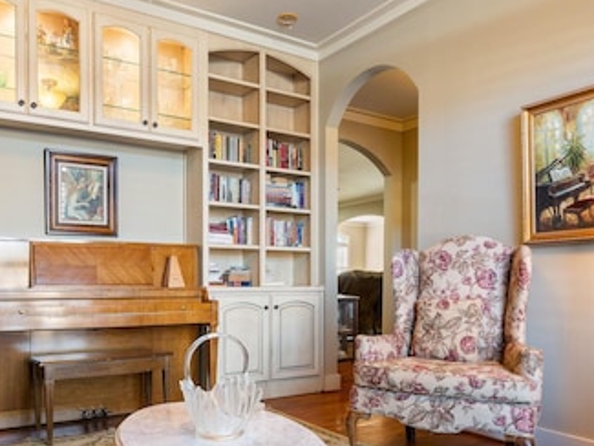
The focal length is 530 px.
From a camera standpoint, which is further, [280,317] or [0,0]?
[280,317]

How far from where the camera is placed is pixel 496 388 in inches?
84.7

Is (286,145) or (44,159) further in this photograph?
(286,145)

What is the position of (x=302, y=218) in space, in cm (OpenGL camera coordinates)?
(3, 2, -439)

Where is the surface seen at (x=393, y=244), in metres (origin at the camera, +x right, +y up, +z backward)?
(1.08, -0.27, -6.20)

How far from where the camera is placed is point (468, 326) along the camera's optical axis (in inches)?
104

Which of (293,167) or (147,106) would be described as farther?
(293,167)

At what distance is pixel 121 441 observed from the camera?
1351mm

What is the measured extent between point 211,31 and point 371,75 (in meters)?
1.19

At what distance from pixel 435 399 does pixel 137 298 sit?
1.78m

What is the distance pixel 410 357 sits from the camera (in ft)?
8.87

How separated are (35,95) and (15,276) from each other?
1068 mm

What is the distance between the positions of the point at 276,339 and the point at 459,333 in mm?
1562

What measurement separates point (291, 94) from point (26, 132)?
6.35ft

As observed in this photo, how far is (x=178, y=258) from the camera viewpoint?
364cm

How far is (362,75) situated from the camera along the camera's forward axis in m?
4.03

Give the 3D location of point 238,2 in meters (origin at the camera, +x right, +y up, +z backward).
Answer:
(-0.40, 1.41, -3.65)

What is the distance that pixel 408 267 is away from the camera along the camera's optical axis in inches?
115

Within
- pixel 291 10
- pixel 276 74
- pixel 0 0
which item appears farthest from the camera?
pixel 276 74

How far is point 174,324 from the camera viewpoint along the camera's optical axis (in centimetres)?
323

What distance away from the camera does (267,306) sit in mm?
3826

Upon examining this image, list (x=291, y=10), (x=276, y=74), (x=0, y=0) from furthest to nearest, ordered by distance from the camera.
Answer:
(x=276, y=74) → (x=291, y=10) → (x=0, y=0)

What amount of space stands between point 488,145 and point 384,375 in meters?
1.49
